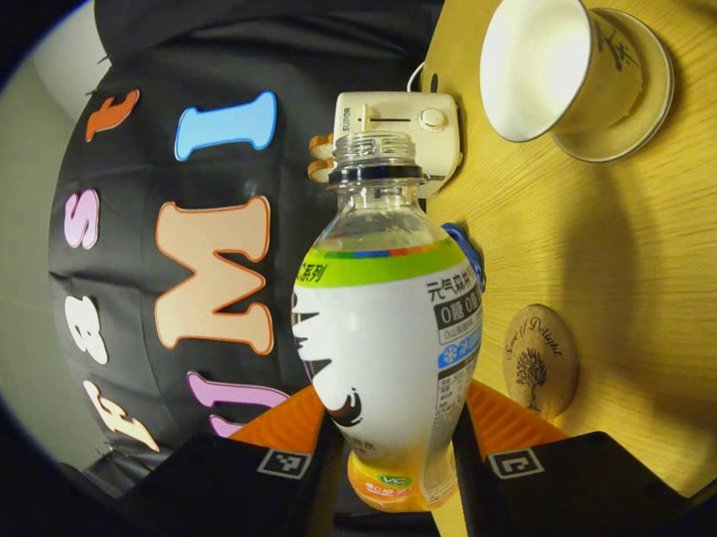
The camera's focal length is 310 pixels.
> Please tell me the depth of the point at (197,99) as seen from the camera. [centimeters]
63.4 cm
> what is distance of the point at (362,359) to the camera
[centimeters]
7.4 cm
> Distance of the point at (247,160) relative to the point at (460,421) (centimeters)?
73.3 cm
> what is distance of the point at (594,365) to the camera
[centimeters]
13.4 cm
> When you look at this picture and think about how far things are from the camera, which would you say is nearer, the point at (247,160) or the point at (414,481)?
the point at (414,481)
